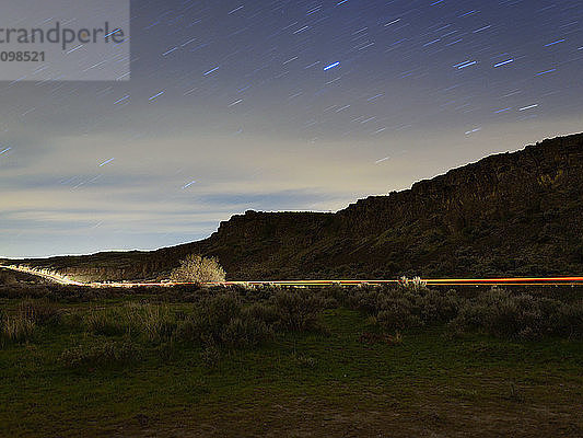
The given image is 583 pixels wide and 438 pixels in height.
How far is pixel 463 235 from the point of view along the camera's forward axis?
4490 centimetres

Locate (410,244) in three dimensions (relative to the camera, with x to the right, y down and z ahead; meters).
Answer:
(13.73, 2.97, 49.76)

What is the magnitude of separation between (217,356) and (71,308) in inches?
448

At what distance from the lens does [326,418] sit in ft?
19.9

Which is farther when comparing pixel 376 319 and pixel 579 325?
pixel 376 319

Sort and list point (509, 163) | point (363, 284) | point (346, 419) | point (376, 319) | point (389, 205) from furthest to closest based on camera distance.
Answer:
point (389, 205)
point (509, 163)
point (363, 284)
point (376, 319)
point (346, 419)

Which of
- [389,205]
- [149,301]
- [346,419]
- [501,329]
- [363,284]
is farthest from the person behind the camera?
[389,205]

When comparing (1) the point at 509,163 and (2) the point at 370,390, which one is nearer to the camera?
(2) the point at 370,390

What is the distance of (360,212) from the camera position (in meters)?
73.7

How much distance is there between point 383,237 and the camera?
59.1m

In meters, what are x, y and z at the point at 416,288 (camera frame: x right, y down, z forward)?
(5.56, 3.10, 19.26)

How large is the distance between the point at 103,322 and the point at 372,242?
50.9 meters

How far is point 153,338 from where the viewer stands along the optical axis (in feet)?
34.7

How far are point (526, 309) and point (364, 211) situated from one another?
201ft

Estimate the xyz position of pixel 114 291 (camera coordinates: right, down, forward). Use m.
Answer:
(-11.08, 4.56, 27.10)

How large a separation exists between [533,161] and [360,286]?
3433 cm

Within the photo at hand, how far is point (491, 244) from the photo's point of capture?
132ft

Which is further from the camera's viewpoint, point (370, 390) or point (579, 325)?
point (579, 325)

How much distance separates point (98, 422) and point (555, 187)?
47.4 m

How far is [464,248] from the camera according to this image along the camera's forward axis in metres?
41.6

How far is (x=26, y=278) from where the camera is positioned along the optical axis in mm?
55347

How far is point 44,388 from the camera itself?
751 centimetres

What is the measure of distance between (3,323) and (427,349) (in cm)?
1099
